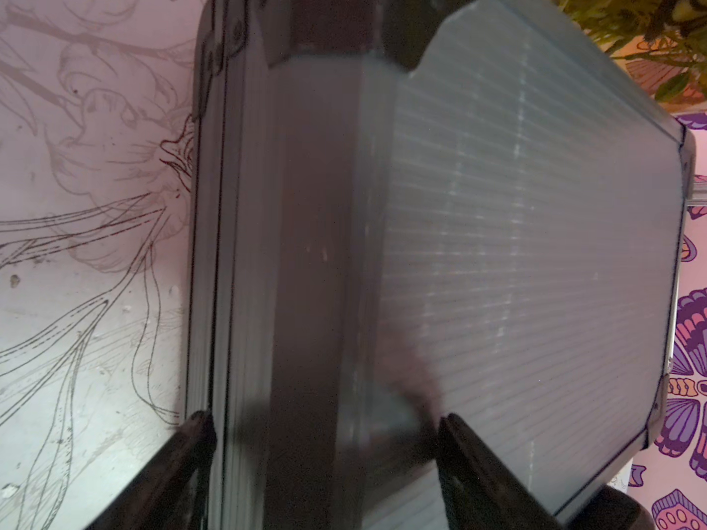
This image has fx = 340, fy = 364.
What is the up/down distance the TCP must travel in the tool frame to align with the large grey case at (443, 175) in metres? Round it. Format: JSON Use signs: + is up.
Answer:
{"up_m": 0.06}
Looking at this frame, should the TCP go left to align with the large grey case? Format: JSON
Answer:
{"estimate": false}
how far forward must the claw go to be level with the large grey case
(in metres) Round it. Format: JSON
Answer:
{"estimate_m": 0.02}
